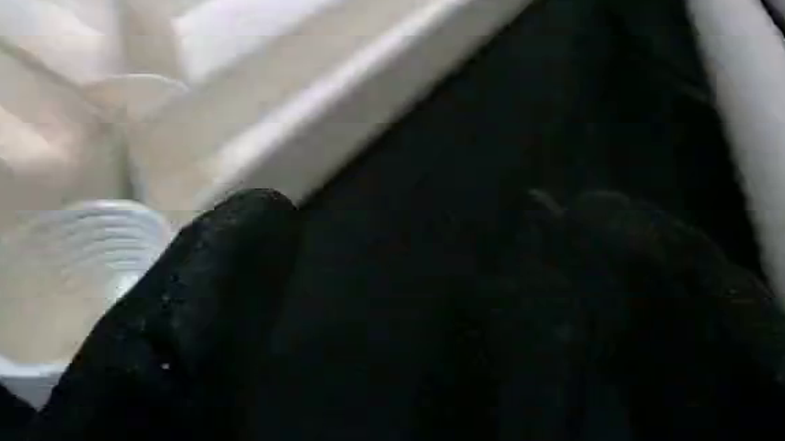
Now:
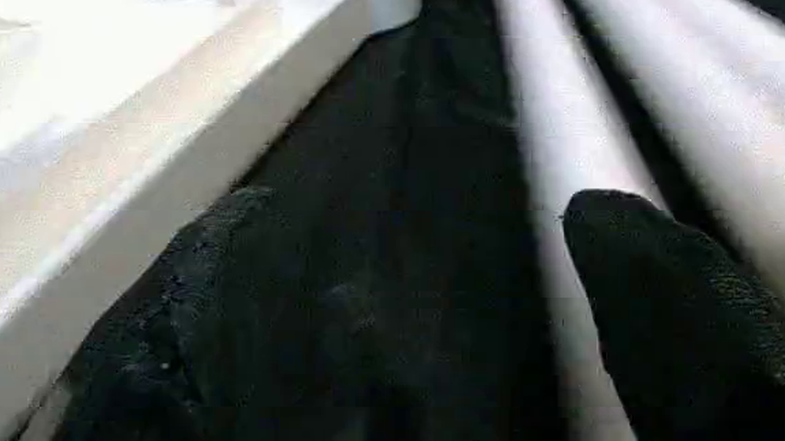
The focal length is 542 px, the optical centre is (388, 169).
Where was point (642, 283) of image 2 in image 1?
on the gripper
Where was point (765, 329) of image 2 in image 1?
on the gripper
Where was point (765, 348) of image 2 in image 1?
on the gripper
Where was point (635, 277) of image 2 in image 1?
on the gripper
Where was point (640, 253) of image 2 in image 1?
on the gripper
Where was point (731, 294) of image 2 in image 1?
on the gripper
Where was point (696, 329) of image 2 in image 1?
on the gripper
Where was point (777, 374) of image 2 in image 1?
on the gripper
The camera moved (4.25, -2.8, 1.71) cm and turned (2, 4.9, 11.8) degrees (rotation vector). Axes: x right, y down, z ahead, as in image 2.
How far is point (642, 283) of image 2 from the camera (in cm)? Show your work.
Same point in image 1: it moves with the camera, so can't triangulate
Depth by eye ≈ 7.9 cm
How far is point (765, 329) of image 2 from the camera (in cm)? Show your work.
Same point in image 1: it moves with the camera, so can't triangulate
Depth by eye ≈ 6.3 cm
